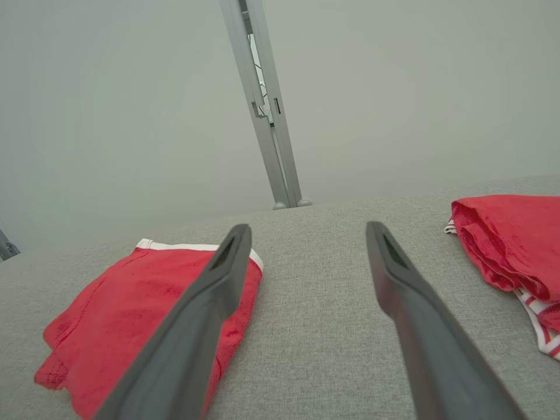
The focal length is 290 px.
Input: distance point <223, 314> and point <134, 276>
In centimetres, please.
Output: 21.6 cm
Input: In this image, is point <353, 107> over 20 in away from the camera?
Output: yes
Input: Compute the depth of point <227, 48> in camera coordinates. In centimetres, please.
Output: 61.9 cm
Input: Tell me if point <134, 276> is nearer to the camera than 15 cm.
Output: no
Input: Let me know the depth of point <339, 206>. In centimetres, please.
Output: 43.0 cm
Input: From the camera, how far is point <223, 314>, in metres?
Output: 0.084 m
